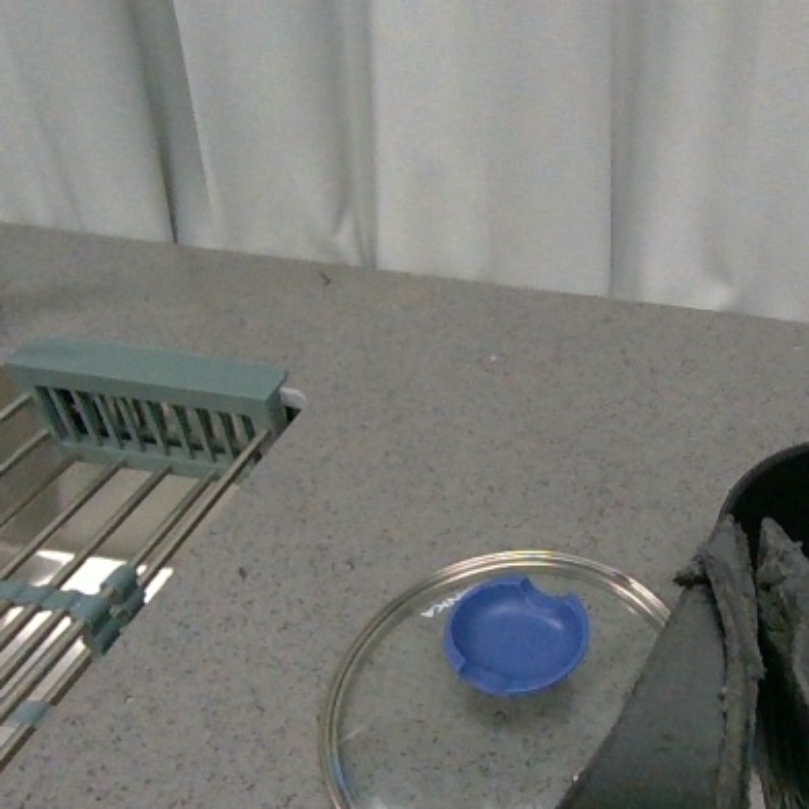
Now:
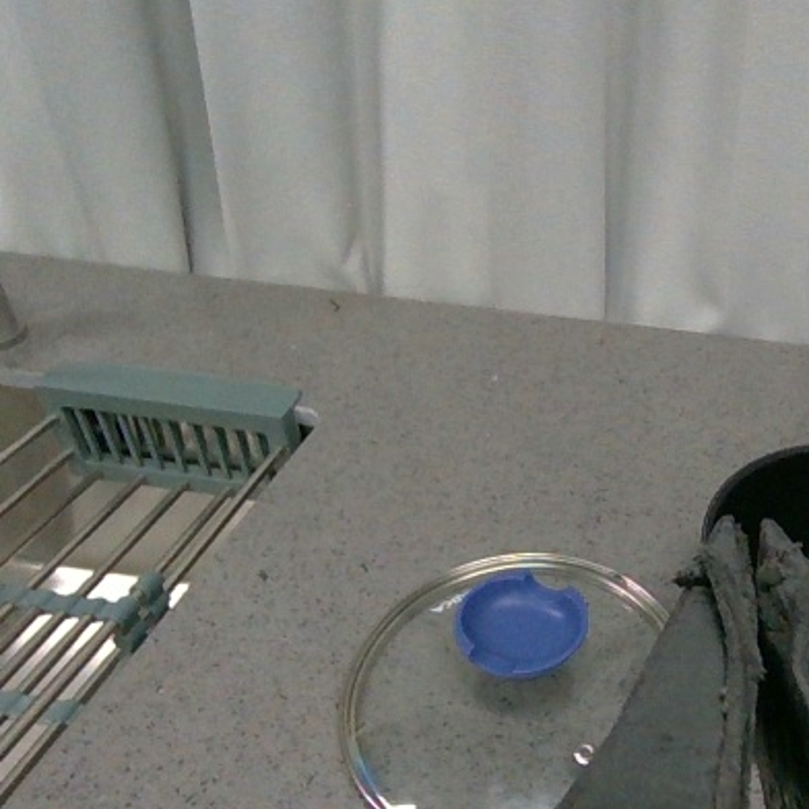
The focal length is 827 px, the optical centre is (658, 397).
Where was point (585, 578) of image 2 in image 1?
[586, 579]
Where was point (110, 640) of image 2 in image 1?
[80, 640]
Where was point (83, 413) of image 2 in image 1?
[58, 393]
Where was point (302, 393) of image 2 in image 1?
[288, 373]
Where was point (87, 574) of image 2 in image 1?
[67, 558]
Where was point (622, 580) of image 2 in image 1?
[625, 581]
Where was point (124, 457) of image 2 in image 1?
[103, 438]
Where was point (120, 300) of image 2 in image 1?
[100, 272]
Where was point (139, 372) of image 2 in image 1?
[117, 350]
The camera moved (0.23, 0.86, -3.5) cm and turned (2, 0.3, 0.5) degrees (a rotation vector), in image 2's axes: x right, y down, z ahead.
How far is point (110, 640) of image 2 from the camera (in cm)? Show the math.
In image 1: (80, 640)
Lens distortion: too large to triangulate
Depth by eye ≈ 48.3 cm
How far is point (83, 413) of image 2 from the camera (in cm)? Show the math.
In image 1: (58, 393)
Lens distortion: too large to triangulate
Depth by eye ≈ 61.9 cm
